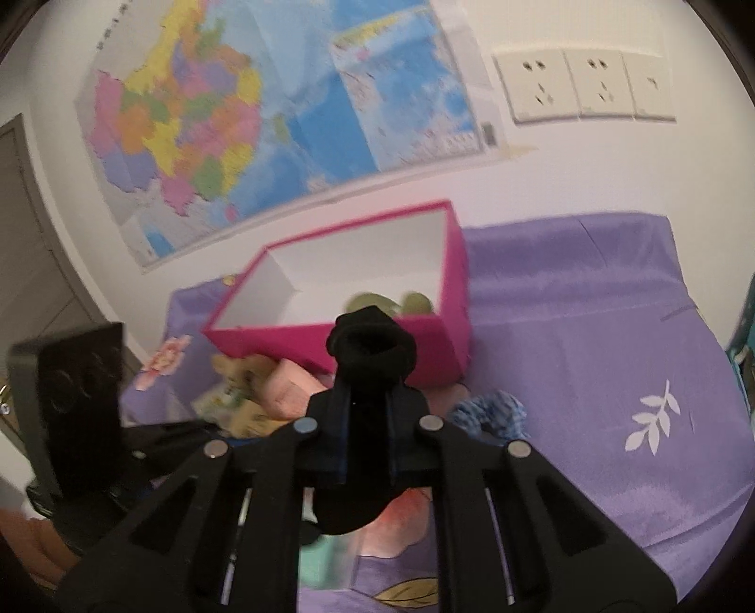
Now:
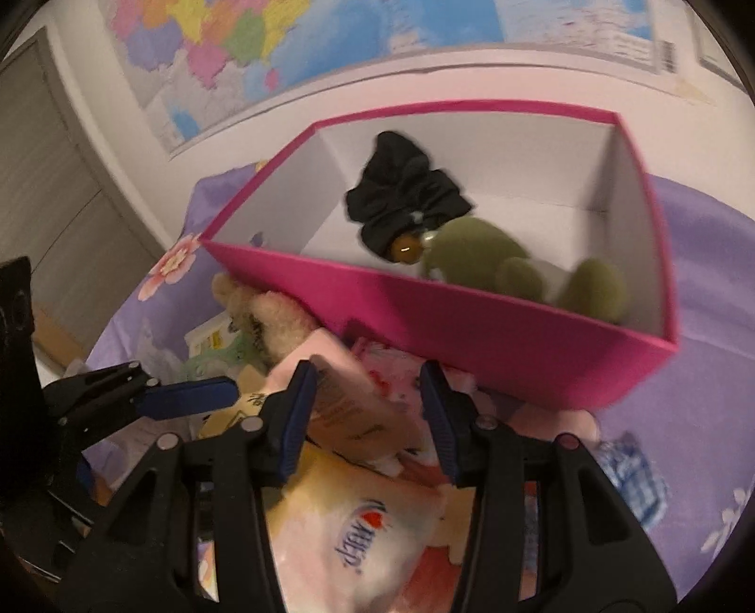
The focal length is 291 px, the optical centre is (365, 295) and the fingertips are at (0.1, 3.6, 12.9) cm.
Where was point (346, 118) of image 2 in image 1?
[286, 242]
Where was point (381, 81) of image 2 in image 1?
[305, 212]
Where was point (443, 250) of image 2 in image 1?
[353, 311]
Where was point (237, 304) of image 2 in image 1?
[234, 369]
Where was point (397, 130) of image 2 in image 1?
[319, 245]
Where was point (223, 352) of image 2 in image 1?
[226, 404]
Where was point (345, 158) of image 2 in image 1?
[288, 268]
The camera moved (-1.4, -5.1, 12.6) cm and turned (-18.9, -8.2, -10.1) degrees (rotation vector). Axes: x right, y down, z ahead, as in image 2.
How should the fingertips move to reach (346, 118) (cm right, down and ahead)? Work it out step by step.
Match in image 1: (286, 242)
Lens distortion: too large to triangulate
Estimated depth ≈ 24.2 cm
Right of the camera ≈ -1.9 cm
Down from the camera ≈ -17.0 cm
From the fingertips = (right, down, depth) - fingertips = (-1.9, -17.0, 24.2) - (0.1, 3.6, 12.9) = (-2.0, -20.6, 11.3) cm
Between the fingers? no
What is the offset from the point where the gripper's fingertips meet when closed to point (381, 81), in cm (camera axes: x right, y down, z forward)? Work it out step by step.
Match in image 1: (305, 212)
Lens distortion: too large to triangulate
Estimated depth ≈ 22.8 cm
Right of the camera ≈ 1.5 cm
Down from the camera ≈ -21.0 cm
From the fingertips = (right, down, depth) - fingertips = (1.5, -21.0, 22.8) - (0.1, 3.6, 12.9) = (1.4, -24.6, 9.9) cm
Between the fingers? no
